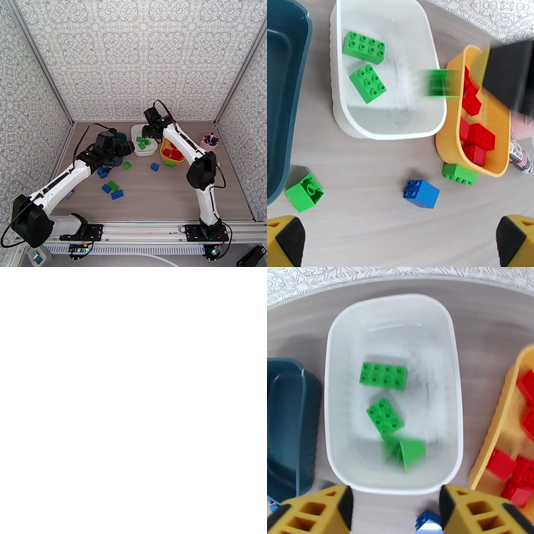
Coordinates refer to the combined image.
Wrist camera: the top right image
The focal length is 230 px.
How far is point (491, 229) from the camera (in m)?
0.453
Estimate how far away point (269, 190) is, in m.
0.198
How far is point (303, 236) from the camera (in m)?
0.094
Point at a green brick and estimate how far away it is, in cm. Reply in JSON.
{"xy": [459, 173], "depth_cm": 36.9}
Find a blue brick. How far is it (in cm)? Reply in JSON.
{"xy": [421, 193], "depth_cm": 31.8}
